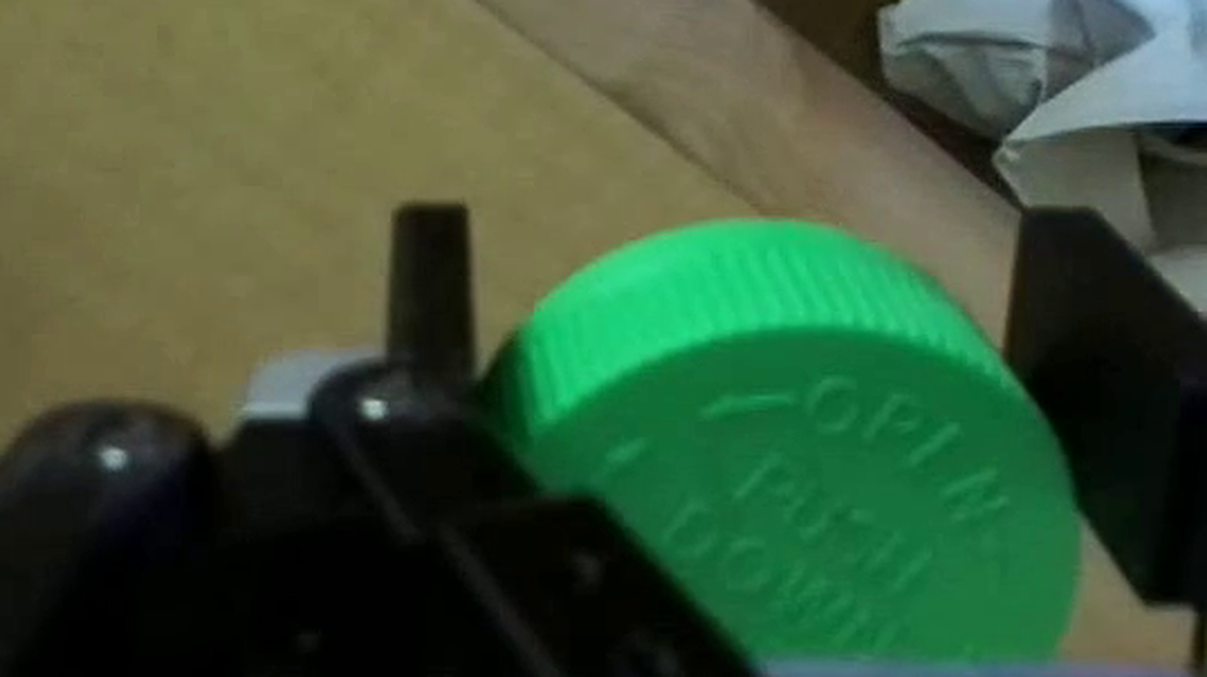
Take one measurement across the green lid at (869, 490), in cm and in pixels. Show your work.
Real span ≈ 5.8 cm
Edges: (592, 264), (1058, 645)
Span in the image = √((1058 - 592)² + (645 - 264)²) = 602 px
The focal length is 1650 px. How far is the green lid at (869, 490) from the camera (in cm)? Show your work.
Depth = focal length · real span / span in the image = 1650 · 5.8 / 602 = 15.9 cm
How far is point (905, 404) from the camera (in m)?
0.150
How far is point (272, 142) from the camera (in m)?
0.262
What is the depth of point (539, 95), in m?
0.268
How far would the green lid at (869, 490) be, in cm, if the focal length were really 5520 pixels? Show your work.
Depth = focal length · real span / span in the image = 5520 · 5.8 / 602 = 53.2 cm
